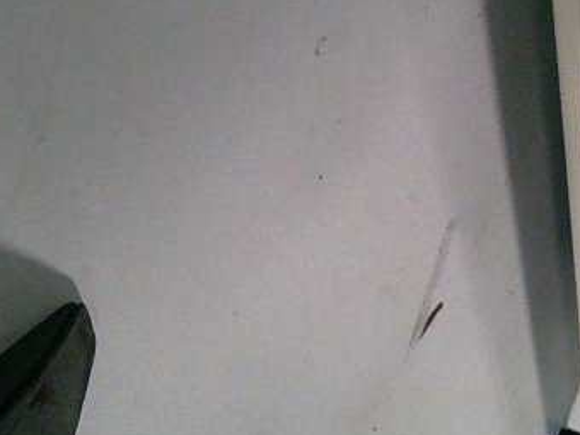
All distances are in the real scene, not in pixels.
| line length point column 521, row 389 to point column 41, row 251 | 24.0 cm |
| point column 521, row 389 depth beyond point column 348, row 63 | 15.1 cm |
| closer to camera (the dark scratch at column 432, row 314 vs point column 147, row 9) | Point column 147, row 9 |
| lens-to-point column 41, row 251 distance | 9.0 cm |
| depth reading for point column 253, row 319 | 12.9 cm |
